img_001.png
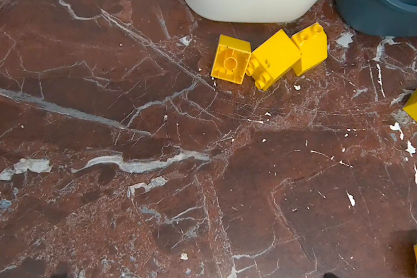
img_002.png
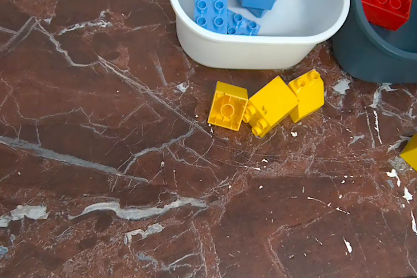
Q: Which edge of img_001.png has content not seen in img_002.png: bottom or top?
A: bottom
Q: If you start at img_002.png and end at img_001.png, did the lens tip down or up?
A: down
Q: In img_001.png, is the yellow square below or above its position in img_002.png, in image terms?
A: above
